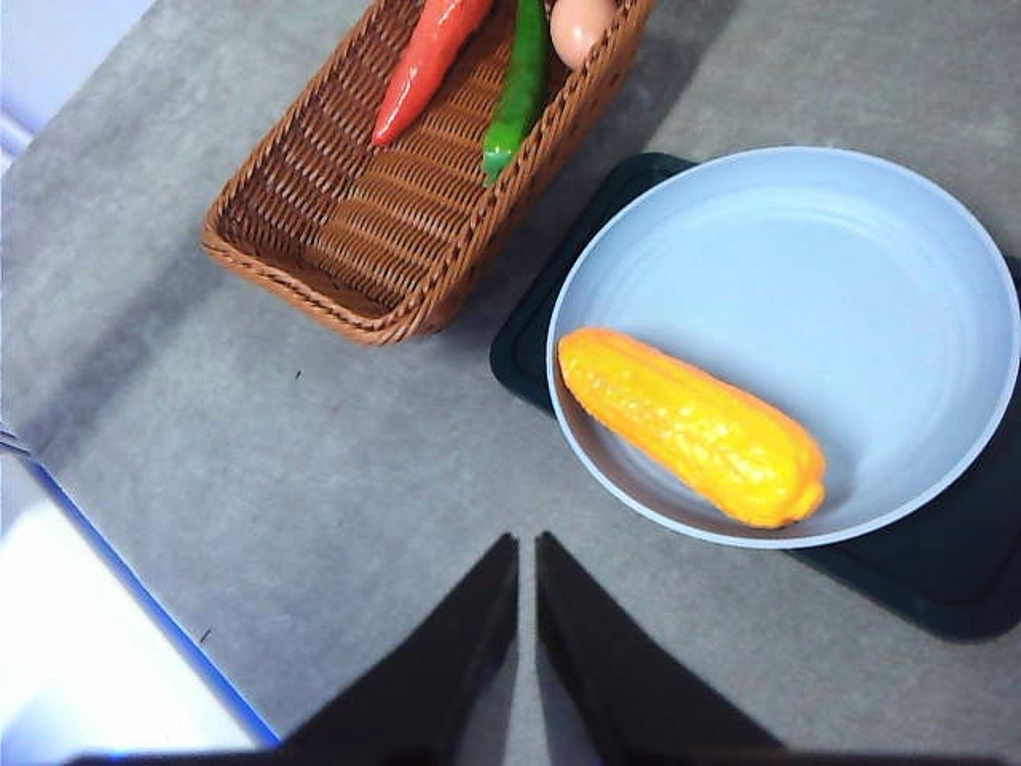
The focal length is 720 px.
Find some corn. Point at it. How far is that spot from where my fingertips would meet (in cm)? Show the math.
Where the fingertips would meet: pixel (528, 553), depth ~ 12.3 cm
Corn: pixel (689, 422), depth ~ 29.4 cm
Ahead = object depth - fingertip depth = 29.4 - 12.3 = 17.1 cm
Right of the fingertips ~ 6.7 cm
Down from the fingertips ~ -1.3 cm
Straight-line distance = sqrt(ahead**2 + right**2 + down**2) = sqrt(17.1**2 + 6.7**2 + (-1.3)**2) = 18.4 cm
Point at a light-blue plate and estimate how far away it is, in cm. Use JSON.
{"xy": [846, 257], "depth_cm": 34.5}
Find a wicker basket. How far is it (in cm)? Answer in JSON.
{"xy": [385, 209], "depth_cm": 46.7}
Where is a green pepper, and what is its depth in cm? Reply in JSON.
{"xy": [519, 88], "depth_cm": 42.8}
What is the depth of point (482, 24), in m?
0.51
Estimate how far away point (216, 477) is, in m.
0.44
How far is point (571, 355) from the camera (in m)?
0.34
